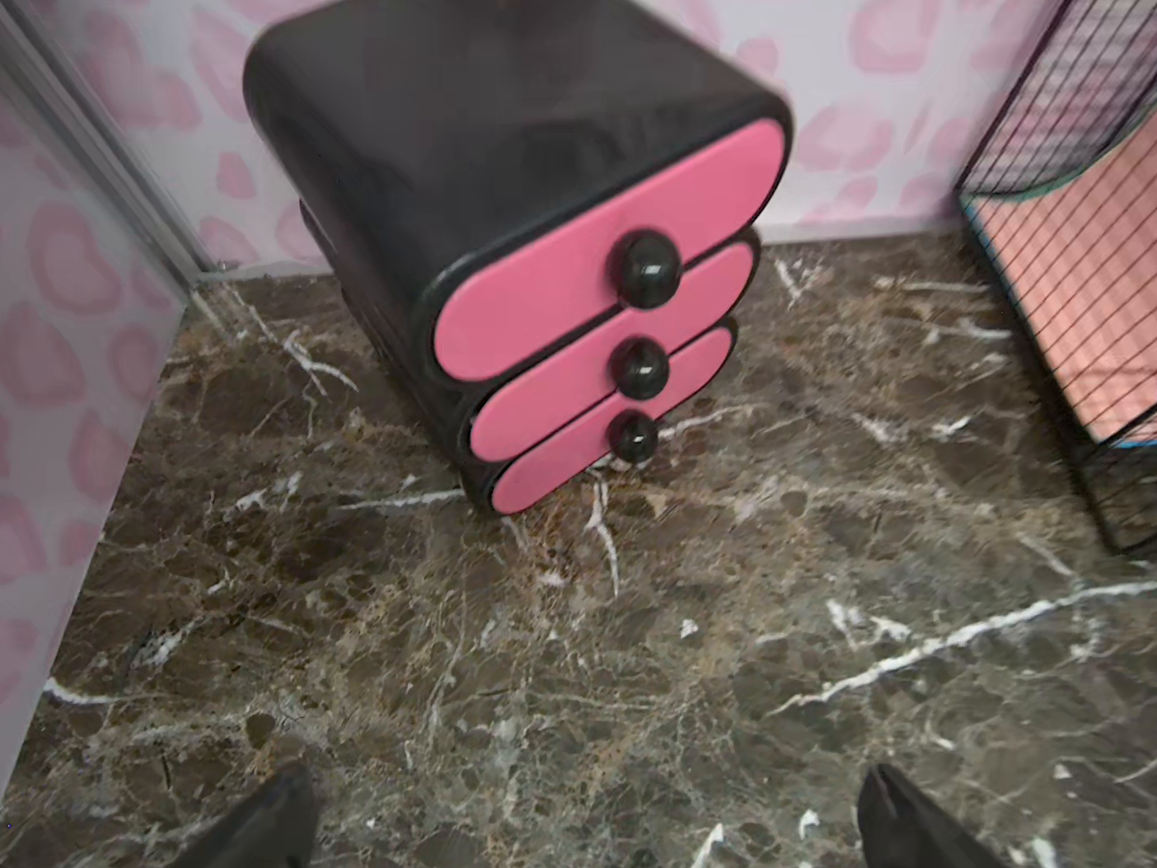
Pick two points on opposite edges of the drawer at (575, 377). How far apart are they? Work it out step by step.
Actual size ≈ 18.0 cm
Endpoints: (470, 447), (755, 258)
Apparent size = √((755 − 470)² + (447 − 258)²) = 342 px
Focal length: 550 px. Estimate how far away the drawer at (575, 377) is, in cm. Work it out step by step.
Depth = focal length × actual size / apparent size = 550 × 18.0 / 342 = 28.9 cm
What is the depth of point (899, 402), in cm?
37.7
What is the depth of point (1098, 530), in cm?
32.9
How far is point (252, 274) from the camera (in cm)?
46.0
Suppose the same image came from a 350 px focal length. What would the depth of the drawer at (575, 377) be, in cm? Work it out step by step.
Depth = focal length × actual size / apparent size = 350 × 18.0 / 342 = 18.4 cm
